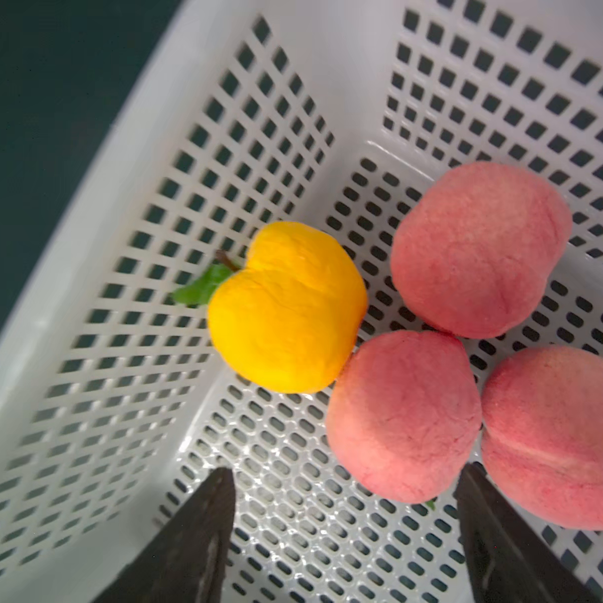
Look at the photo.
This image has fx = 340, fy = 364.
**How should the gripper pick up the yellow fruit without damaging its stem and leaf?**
Grip it gently around its rounded body, keeping the fingers clear of the stem and leaf.

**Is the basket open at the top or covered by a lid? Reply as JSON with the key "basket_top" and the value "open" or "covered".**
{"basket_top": "open"}

**Estimate how far from the lens the yellow fruit at column 286, row 307 is. Use cm.**
From the look of it, the yellow fruit at column 286, row 307 is 13.5 cm from the camera.

**Determine whether the yellow fruit at column 286, row 307 is narrower than 14 cm. Yes or no?**
Yes

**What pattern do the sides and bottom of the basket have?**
They are covered with rows of small holes, forming a grid-like pattern.

